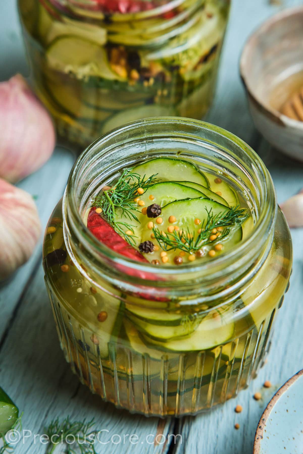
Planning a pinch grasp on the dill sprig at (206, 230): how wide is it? 1.4 cm.
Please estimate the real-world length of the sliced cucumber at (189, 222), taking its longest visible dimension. 3.6 cm.
